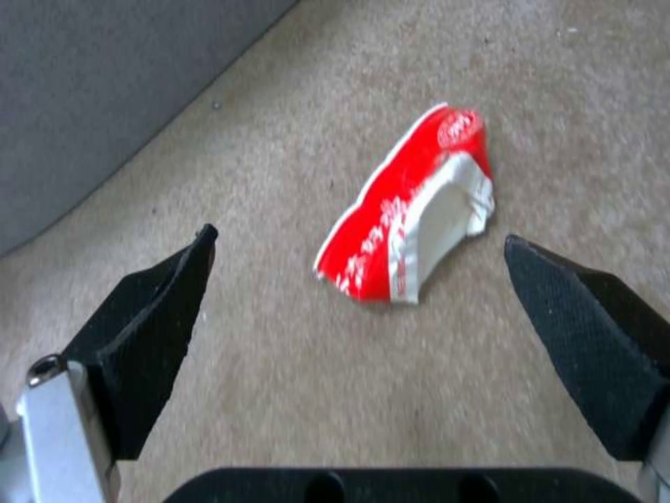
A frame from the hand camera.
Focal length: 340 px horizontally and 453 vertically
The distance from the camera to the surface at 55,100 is 34 centimeters.
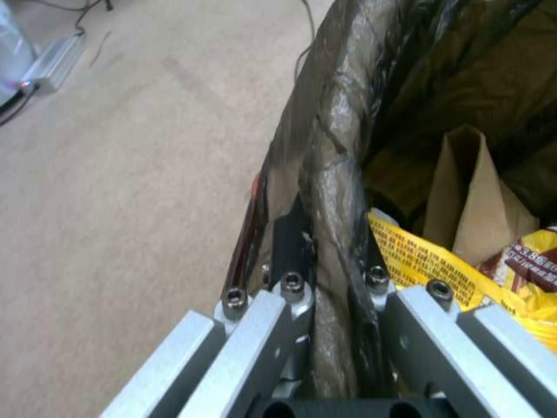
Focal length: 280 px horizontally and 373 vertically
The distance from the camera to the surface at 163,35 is 121 centimeters.
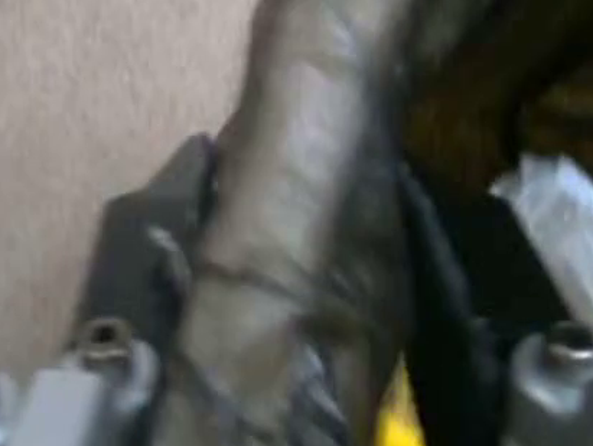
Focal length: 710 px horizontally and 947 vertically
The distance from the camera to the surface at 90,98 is 38 centimeters.
